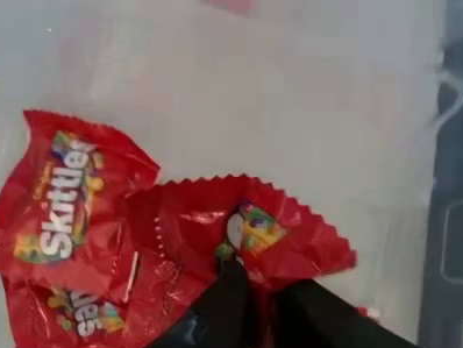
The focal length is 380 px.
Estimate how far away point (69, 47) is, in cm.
20.1
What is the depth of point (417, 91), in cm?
22.4
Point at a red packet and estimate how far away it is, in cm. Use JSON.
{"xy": [52, 240], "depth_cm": 16.1}
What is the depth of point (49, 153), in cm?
17.1
